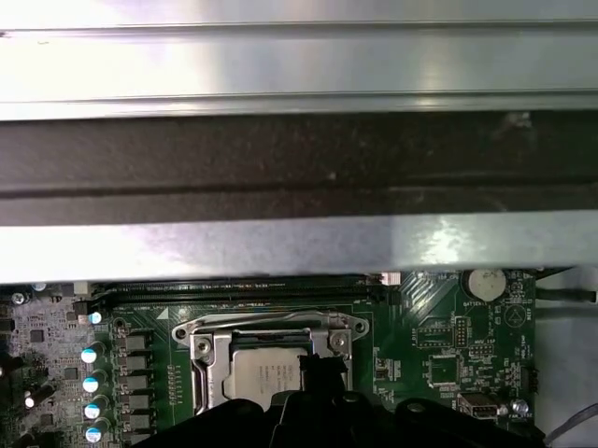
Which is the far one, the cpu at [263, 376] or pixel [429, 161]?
The cpu at [263, 376] is further away.
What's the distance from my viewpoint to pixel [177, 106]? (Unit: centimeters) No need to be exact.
It's about 21 centimeters away.
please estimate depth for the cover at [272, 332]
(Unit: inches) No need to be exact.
8 inches or so.
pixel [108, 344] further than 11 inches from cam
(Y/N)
N
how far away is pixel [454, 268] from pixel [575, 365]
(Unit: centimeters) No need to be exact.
About 24 centimeters.
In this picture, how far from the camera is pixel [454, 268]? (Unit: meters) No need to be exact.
Around 0.05 meters.
